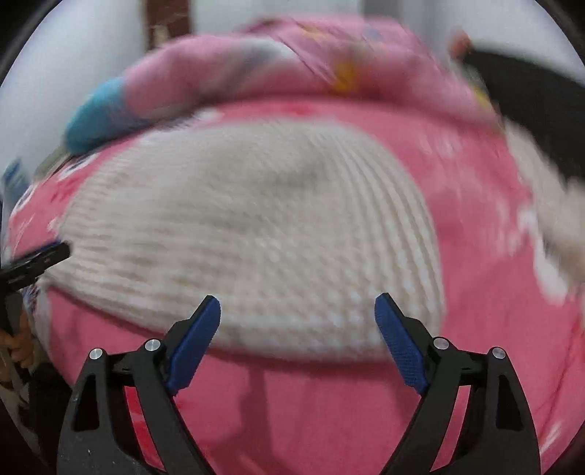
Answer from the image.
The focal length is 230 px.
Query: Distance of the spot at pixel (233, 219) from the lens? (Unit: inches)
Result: 7.8
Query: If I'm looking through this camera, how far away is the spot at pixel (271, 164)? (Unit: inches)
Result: 9.8
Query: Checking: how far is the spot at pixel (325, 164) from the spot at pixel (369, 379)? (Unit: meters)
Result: 0.224
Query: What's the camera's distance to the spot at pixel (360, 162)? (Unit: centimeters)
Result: 25.3
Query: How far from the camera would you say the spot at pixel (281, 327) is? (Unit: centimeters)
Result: 14.7
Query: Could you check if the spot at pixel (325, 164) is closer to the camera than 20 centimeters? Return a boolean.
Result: False
